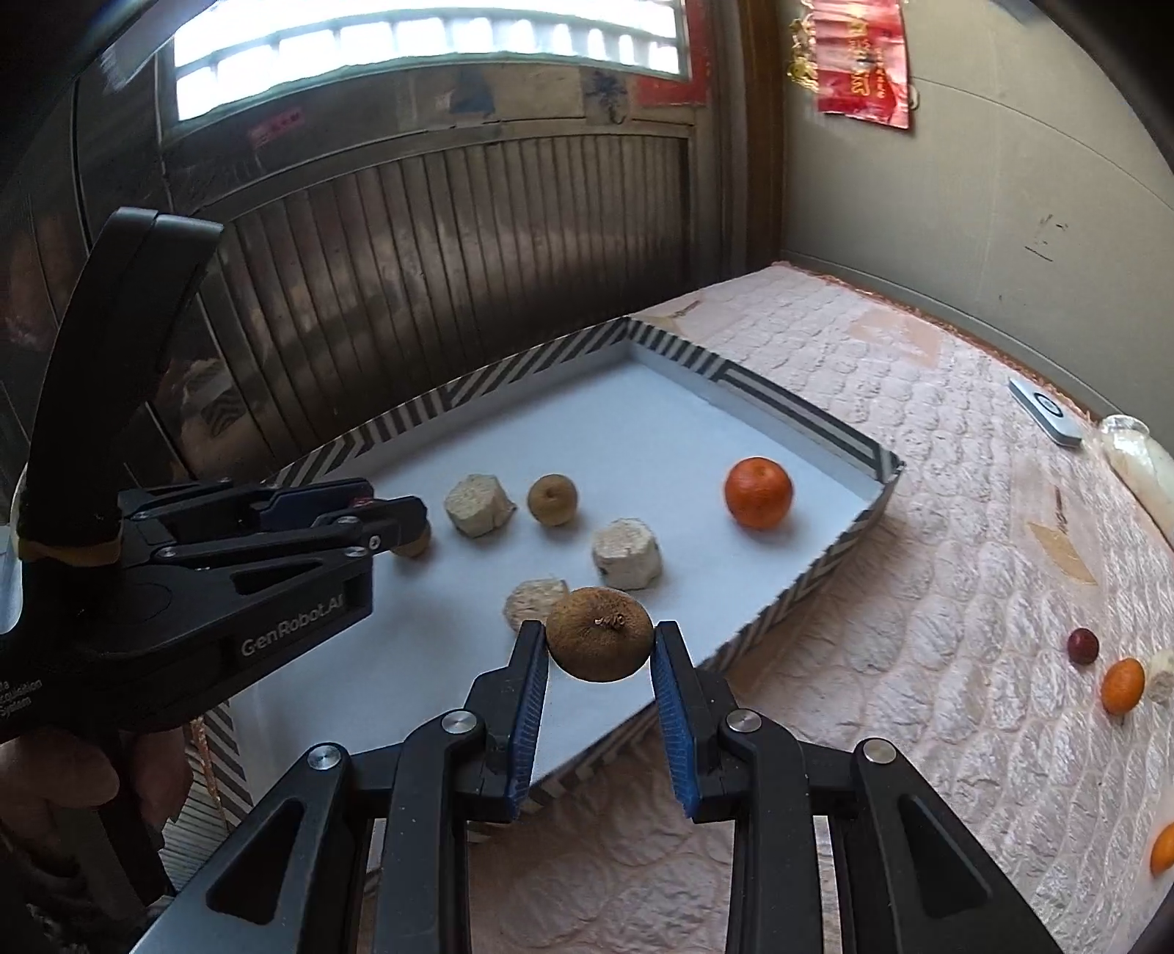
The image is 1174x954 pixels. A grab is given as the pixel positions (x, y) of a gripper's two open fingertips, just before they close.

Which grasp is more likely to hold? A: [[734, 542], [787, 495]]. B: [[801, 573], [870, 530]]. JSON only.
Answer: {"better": "A", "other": "misses"}

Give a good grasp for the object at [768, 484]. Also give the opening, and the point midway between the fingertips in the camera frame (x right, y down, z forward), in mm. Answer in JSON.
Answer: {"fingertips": [[700, 496], [807, 526]], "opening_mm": 56, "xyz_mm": [80, -5, 210]}

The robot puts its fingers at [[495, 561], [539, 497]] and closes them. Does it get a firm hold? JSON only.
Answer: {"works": false, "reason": "slips"}

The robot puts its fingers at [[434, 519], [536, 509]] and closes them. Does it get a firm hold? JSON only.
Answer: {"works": false, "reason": "blocked"}

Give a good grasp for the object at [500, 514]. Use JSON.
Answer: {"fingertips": [[470, 555], [504, 481]]}

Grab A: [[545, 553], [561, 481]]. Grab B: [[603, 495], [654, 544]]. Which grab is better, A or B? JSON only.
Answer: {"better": "A", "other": "misses"}

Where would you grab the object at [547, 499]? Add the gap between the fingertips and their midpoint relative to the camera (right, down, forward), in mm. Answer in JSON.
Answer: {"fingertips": [[514, 549], [585, 478]], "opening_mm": 56, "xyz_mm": [-18, -5, 222]}

